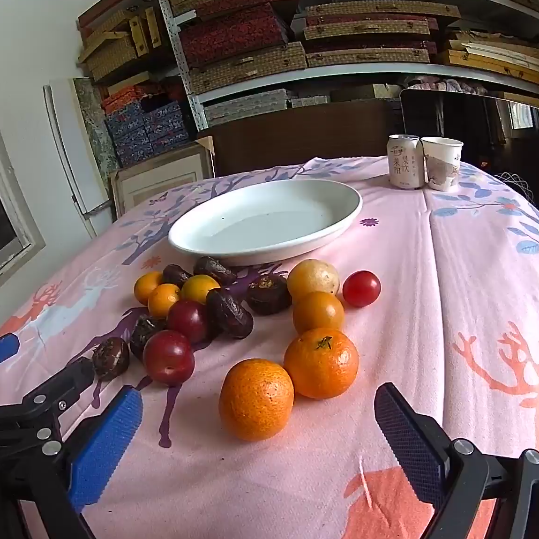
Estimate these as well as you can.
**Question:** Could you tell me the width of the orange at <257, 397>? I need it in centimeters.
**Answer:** ~3.8 cm

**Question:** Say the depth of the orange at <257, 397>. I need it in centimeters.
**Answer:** ~13.8 cm

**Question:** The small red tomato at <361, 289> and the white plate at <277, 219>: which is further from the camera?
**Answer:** The white plate

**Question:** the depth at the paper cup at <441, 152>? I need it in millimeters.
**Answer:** ~334 mm

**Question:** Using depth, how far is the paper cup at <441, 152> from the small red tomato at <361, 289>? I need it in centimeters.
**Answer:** ~32.3 cm

